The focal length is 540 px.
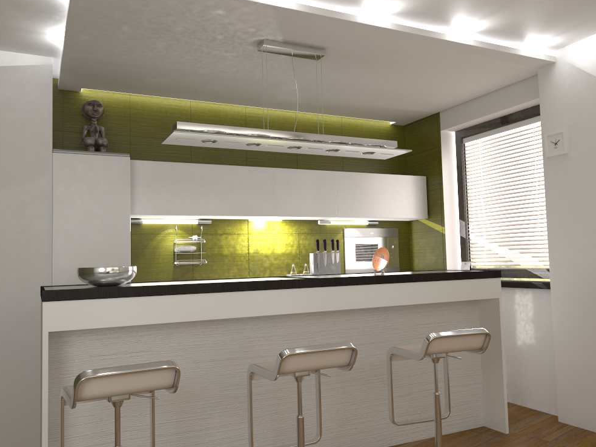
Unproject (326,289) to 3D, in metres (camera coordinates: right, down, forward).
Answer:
(0.17, 0.39, 3.19)

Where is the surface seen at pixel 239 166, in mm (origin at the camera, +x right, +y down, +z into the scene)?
(-500, -484, 4593)

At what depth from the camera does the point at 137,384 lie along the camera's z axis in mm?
2119

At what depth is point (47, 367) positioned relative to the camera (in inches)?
98.8

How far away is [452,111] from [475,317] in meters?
2.15

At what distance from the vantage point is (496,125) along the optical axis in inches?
192

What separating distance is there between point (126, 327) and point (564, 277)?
121 inches

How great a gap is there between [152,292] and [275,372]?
79 centimetres

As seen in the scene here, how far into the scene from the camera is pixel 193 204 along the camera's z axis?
14.4ft

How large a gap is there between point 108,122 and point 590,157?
3.71 meters

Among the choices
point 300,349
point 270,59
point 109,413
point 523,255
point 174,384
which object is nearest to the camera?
point 174,384

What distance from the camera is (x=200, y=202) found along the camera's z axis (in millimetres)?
4416

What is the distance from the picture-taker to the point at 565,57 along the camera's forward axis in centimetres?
394

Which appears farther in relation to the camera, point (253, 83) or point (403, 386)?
point (253, 83)

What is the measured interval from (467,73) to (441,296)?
1818mm

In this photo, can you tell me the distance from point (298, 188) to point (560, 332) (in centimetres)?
239

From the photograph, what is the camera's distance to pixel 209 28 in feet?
10.7

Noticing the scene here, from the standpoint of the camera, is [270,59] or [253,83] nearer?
[270,59]

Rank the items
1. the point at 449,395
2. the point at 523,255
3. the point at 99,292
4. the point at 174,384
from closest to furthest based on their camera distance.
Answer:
1. the point at 174,384
2. the point at 99,292
3. the point at 449,395
4. the point at 523,255

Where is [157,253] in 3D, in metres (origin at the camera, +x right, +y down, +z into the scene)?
(-1.19, 0.25, 4.56)

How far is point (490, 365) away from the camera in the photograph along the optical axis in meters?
3.86

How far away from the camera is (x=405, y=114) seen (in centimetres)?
535

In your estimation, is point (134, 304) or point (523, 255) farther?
point (523, 255)
